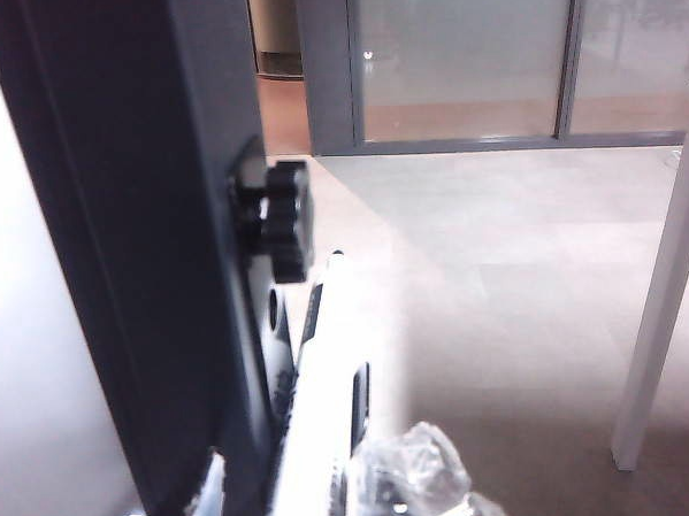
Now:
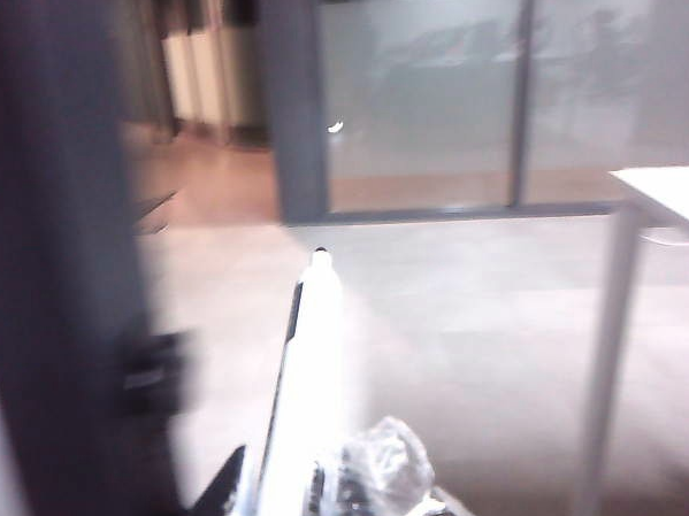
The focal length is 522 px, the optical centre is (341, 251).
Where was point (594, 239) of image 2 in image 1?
[642, 171]
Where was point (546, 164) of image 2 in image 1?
[596, 91]
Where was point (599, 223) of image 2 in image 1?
[649, 155]
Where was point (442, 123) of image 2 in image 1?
[485, 45]
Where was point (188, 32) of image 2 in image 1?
out of view
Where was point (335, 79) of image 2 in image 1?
out of view
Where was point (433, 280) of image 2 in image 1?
[470, 213]
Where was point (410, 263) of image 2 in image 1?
[446, 196]
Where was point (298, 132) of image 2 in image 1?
[331, 57]
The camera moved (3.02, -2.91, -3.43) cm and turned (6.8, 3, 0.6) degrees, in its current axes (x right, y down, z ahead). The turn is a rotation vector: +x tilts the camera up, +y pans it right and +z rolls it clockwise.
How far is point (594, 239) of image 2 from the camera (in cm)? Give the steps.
In image 1: (642, 171)
Lens distortion: small
Without the rotation = (642, 171) rotated by (-6.8, -3, -0.6) degrees = (603, 232)
Shift in x = 603 - 594 = 9 px, too small to triangulate
Estimated depth ≈ 251.5 cm
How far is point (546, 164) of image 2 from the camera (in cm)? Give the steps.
In image 1: (596, 91)
Lens distortion: small
Without the rotation = (596, 91) rotated by (-6.8, -3, -0.6) degrees = (555, 157)
Shift in x = 555 - 546 = 9 px, too small to triangulate
Estimated depth ≈ 272.5 cm
